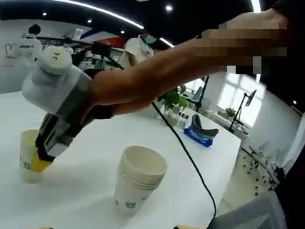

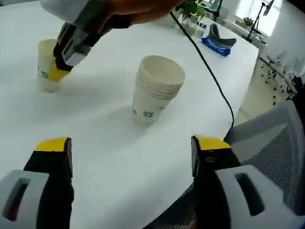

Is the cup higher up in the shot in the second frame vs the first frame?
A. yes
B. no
A

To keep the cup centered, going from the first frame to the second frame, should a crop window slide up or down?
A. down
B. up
B

